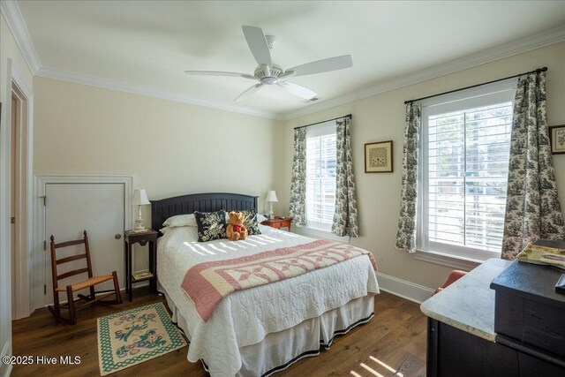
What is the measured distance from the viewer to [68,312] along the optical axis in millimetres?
2809

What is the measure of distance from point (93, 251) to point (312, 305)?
277 centimetres

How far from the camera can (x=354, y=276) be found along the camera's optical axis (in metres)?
2.44

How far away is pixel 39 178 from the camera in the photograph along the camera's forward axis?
9.36 ft

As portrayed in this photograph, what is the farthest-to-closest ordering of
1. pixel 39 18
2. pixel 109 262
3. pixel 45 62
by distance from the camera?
pixel 109 262
pixel 45 62
pixel 39 18

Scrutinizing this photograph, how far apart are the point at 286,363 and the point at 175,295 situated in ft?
3.86

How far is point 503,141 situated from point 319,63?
1.90 meters

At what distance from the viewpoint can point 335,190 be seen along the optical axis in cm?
395

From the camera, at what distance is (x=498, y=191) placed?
98.0 inches

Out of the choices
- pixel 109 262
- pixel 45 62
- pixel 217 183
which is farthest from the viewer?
pixel 217 183

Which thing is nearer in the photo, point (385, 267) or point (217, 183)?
point (385, 267)

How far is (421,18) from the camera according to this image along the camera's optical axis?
2039 mm

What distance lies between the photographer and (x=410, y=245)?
301 cm

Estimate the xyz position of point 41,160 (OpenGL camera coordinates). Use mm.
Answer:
(-2653, 312, -2883)

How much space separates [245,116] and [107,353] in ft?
11.7

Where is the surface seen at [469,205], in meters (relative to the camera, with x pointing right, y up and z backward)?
(1.91, -0.17, -2.68)

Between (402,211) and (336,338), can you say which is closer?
(336,338)

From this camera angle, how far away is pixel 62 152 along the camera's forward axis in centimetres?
299

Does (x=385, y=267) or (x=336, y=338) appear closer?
(x=336, y=338)

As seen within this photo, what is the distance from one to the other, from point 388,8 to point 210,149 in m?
2.98

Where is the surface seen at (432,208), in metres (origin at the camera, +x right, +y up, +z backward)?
(1.70, -0.23, -2.97)

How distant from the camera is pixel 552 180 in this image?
2164 millimetres

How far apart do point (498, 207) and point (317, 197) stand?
2393 millimetres
